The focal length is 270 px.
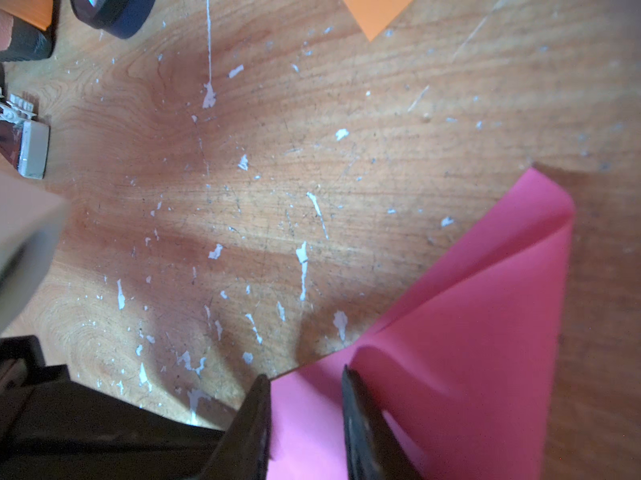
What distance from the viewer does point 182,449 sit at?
93 millimetres

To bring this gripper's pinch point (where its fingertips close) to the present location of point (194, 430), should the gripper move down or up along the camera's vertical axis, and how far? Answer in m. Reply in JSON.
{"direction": "down", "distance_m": 0.018}

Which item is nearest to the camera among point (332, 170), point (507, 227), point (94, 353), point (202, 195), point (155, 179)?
point (507, 227)

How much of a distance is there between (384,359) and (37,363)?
0.136 m

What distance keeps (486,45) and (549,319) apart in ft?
0.239

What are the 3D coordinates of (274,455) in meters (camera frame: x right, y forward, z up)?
(-0.020, 0.114, -0.084)

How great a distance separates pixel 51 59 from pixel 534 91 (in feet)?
1.319

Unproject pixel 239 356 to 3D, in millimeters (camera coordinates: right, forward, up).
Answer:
(-39, 126, -51)

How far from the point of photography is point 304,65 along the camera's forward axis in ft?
0.360

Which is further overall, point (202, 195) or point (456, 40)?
point (202, 195)

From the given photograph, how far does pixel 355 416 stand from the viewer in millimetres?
77

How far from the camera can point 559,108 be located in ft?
0.238

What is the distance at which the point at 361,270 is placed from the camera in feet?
0.320

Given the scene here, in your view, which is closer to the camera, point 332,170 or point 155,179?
point 332,170

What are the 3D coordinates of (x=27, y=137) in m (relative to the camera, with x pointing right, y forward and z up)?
(-0.282, 0.242, 0.092)

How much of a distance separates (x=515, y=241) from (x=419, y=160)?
35 mm

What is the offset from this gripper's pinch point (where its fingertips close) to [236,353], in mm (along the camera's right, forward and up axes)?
(-36, 31, -1)

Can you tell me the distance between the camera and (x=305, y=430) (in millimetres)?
106

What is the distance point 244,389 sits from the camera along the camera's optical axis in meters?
0.124

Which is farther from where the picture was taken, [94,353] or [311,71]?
[94,353]

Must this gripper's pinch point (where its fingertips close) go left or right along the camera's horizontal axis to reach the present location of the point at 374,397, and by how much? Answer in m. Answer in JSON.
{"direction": "right", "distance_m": 0.022}

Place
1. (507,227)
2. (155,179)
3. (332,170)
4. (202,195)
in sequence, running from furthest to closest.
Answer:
(155,179) > (202,195) > (332,170) > (507,227)

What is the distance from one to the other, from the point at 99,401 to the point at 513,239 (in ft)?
0.485

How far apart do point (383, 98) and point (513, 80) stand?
3.7 centimetres

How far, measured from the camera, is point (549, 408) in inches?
2.88

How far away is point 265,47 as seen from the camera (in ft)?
0.393

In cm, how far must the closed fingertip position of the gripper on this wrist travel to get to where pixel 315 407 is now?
1.3
